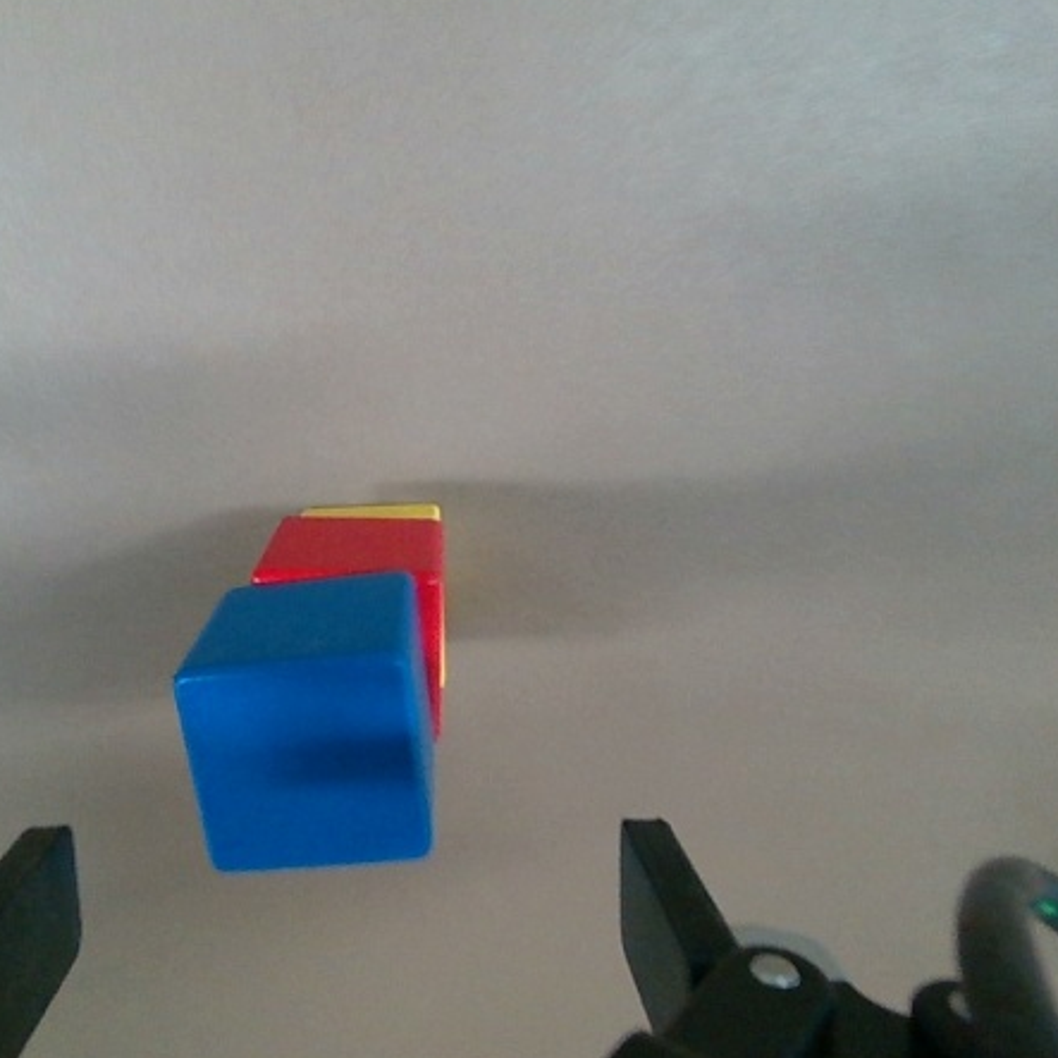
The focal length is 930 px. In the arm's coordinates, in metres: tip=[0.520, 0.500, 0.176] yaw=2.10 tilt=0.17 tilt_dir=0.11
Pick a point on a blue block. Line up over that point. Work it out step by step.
Blue block: at (299, 686)
Where the gripper would land: (364, 756)
Error right in the image ≈ -0.013 m
Error up in the image ≈ 0.016 m
Image right, in the arm's axes = (cos(yaw), sin(yaw)) = (cos(2.10), sin(2.10)) = (-0.505, 0.863)
Image up, in the arm's axes = (-sin(yaw), cos(yaw)) = (-0.863, -0.505)
Move = error right × image right + error up × image up = -0.013 × (-0.505, 0.863) + 0.016 × (-0.863, -0.505) = (-0.007, -0.019) m
Target = tip + move = (0.520, 0.500) + (-0.007, -0.019) = (0.513, 0.481) m
Length of the move = √((-0.007)² + (-0.019)²) = 0.02025 m
Already lined up (within 0.02 m)? 0.02025 ≥ 0.02, so no
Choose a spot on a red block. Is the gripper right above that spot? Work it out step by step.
Red block: at (311, 545)
Where the gripper would land: (364, 756)
Error right in the image ≈ -0.021 m
Error up in the image ≈ 0.021 m
Image right, in the arm's axes = (cos(yaw), sin(yaw)) = (cos(2.10), sin(2.10)) = (-0.505, 0.863)
Image up, in the arm's axes = (-sin(yaw), cos(yaw)) = (-0.863, -0.505)
Move = error right × image right + error up × image up = -0.021 × (-0.505, 0.863) + 0.021 × (-0.863, -0.505) = (-0.008, -0.029) m
Target = tip + move = (0.520, 0.500) + (-0.008, -0.029) = (0.512, 0.471) m
Length of the move = √((-0.008)² + (-0.029)²) = 0.030 m
Lined up (within 0.02 m)? 0.030 ≥ 0.02, so no
